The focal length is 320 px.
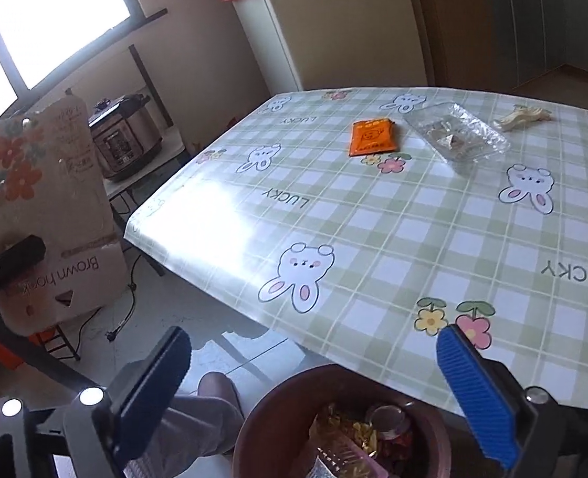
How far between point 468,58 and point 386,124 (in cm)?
80.7

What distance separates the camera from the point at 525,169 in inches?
14.02

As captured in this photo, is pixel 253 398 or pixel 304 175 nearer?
pixel 304 175

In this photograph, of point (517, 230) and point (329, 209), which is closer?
point (517, 230)

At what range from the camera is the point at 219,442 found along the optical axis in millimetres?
608

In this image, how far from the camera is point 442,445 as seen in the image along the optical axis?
0.906 feet

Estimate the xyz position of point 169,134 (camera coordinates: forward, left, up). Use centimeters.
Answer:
(121.7, 51.6, 42.7)

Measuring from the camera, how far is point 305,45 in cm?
79.8

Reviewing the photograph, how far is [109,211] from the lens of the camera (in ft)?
0.677

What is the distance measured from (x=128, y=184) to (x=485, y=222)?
3.539 ft

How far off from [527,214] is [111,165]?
1149 mm

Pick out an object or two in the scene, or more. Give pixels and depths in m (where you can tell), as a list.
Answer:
- crumpled pale scrap (522, 117): 0.421 m
- clear plastic tray (459, 132)
- orange packet (374, 137): 0.514 m
- table (472, 246): 0.312 m

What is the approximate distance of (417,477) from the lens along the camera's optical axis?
14.46 inches

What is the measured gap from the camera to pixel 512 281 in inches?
10.46

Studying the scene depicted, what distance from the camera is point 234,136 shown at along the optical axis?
756mm

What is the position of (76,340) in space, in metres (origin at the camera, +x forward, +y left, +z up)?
(1.201, 1.016, -0.461)

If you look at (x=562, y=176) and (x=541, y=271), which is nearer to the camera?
(x=541, y=271)

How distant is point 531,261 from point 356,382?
0.267 metres
